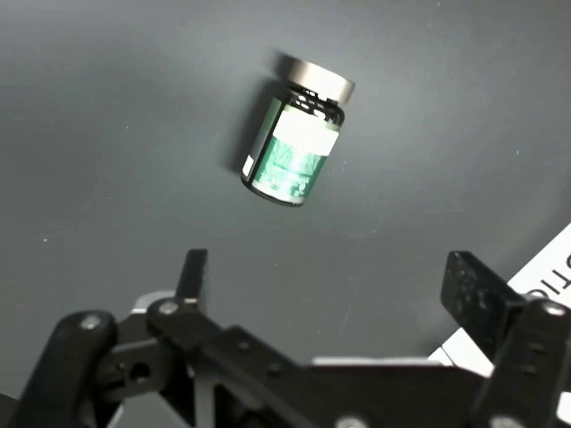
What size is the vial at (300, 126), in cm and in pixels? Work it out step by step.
Real size ≈ 11.5 cm
Edges: (268, 199), (326, 69)
Size in the image = √((326 − 268)² + (199 − 69)²) = 142 px
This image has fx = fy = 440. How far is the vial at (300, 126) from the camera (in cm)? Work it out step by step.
Distance from the camera = focal length × real size / size in the image = 440 × 11.5 / 142 = 35.6 cm
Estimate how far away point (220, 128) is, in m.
0.406
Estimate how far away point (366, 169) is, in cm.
44.5
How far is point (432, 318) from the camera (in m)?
0.541
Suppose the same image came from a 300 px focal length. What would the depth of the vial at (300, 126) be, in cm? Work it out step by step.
Distance from the camera = focal length × real size / size in the image = 300 × 11.5 / 142 = 24.3 cm
